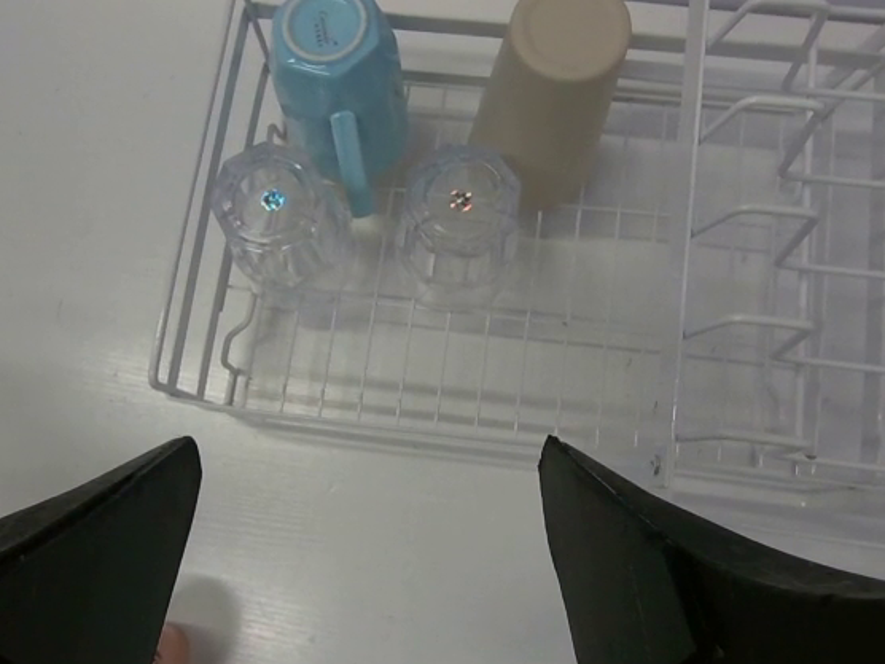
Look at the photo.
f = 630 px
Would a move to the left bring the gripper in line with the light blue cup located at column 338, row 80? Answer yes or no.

yes

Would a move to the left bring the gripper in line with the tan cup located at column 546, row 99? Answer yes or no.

no

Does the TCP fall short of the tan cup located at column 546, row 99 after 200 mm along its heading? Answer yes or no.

yes

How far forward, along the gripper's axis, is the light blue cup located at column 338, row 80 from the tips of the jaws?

263 mm

